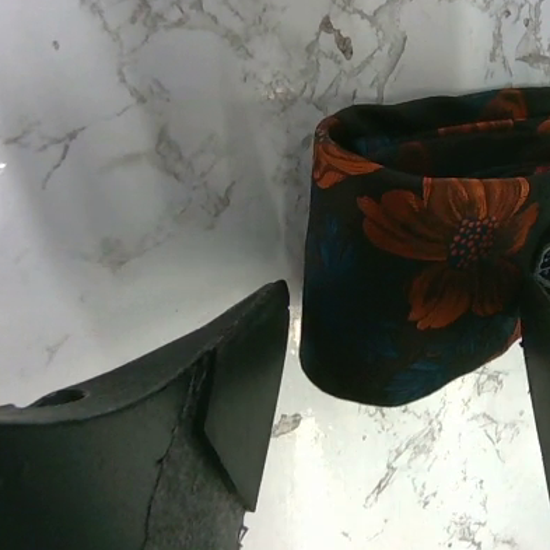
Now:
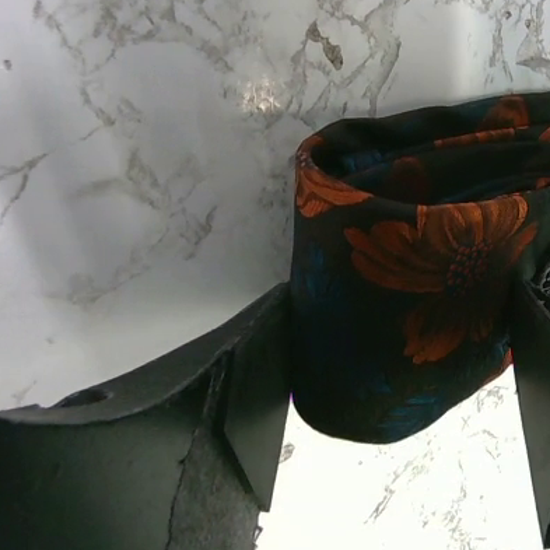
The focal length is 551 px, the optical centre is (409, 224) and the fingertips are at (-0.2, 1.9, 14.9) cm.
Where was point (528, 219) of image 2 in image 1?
[529, 199]
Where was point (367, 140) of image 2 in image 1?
[376, 126]
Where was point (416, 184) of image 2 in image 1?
[422, 164]
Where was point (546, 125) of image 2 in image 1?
[543, 117]
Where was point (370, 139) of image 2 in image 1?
[379, 125]
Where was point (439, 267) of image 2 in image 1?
[444, 237]
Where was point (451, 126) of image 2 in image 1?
[453, 115]
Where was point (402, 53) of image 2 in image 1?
[408, 47]
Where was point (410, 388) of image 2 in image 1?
[414, 353]
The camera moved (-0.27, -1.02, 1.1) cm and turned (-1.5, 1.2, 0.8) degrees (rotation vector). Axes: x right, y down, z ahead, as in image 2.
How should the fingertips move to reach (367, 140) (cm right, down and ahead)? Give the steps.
Same point in image 1: (376, 126)
Lens distortion: small
With the camera's turn undone = (376, 126) rotated by (1.5, -1.2, -0.8) degrees = (363, 111)
Shift in y = 111 - 140 = -29 px
Pixels from centre = 111 - 224 = -113 px
Depth = (focal length * move down - pixels from centre * move ahead) / shift = (551 * (-1.02) - (-113) * 1.1) / (-29) = (-562.02 - (-124.3)) / (-29) = -437.72 / (-29) = 15.1 cm
Right of the camera = (x - centre x) * depth / focal length = (367 - 409) * 15.1 / 551 = -1.2 cm
Down from the camera = (y - centre y) * depth / focal length = (140 - 224) * 15.1 / 551 = -2.3 cm
Offset = (right, down, depth) - fingertips = (-1.2, -2.3, 15.1) - (-0.2, 1.9, 14.9) = (-1.0, -4.2, 0.2) cm
Between the fingers? no
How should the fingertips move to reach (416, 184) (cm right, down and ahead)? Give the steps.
Same point in image 1: (422, 164)
Lens distortion: small
With the camera's turn undone = (422, 164) rotated by (1.5, -1.2, -0.8) degrees = (410, 149)
Shift in y = 149 - 184 = -35 px
Pixels from centre = 149 - 224 = -75 px
Depth = (focal length * move down - pixels from centre * move ahead) / shift = (551 * (-1.02) - (-75) * 1.1) / (-35) = (-562.02 - (-82.5)) / (-35) = -479.52 / (-35) = 13.7 cm
Right of the camera = (x - centre x) * depth / focal length = (416 - 409) * 13.7 / 551 = 0.2 cm
Down from the camera = (y - centre y) * depth / focal length = (184 - 224) * 13.7 / 551 = -1.0 cm
Offset = (right, down, depth) - fingertips = (0.2, -1.0, 13.7) - (-0.2, 1.9, 14.9) = (0.4, -2.9, -1.2) cm
Between the fingers? no
